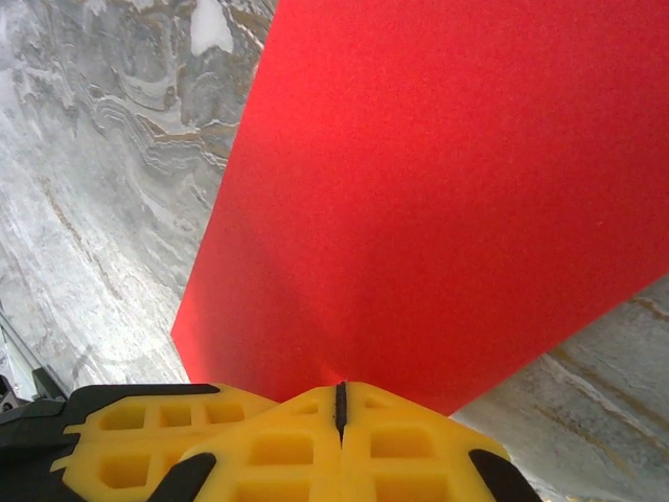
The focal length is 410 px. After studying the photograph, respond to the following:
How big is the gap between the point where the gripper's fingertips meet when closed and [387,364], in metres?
0.016

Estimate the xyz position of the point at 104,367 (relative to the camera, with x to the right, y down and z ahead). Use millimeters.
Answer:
(-164, 82, 286)

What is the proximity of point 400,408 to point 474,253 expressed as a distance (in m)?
0.033

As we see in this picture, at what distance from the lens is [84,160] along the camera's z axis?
0.694 feet

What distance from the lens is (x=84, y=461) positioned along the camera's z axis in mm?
89

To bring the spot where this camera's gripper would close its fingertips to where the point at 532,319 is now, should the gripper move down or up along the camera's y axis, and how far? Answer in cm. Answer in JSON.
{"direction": "up", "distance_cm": 2.3}

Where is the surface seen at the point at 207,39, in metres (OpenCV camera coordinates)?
(-0.038, -0.063, 0.121)

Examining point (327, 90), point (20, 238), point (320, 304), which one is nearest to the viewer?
point (327, 90)

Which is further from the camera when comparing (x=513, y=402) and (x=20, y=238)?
(x=20, y=238)

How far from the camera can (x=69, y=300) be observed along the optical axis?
0.997 feet

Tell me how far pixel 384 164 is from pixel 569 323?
47 mm

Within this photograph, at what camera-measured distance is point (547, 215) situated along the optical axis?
70 mm

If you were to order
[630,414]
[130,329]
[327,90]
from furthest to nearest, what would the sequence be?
[130,329], [327,90], [630,414]

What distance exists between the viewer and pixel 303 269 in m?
0.114

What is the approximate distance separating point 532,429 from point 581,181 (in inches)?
2.01

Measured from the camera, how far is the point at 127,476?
0.092 m

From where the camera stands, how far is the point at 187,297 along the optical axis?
0.168 meters

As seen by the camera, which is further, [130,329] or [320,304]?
[130,329]

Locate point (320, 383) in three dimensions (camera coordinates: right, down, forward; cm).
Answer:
(-0.5, 3.9, 12.1)

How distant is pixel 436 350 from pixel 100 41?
178mm

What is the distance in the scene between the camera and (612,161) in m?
0.062

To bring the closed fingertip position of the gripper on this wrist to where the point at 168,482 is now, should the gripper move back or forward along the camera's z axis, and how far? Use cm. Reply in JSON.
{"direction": "back", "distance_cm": 3.6}

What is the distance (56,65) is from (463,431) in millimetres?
245

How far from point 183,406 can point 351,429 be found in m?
0.064

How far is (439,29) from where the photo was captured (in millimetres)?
73

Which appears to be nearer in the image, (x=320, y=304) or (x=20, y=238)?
(x=320, y=304)

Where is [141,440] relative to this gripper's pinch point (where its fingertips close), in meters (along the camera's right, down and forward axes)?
(-0.048, 0.010, 0.005)
